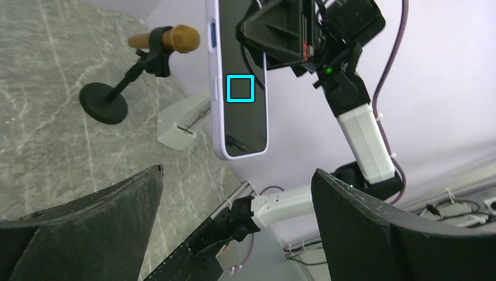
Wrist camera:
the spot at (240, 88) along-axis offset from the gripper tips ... 9 cm
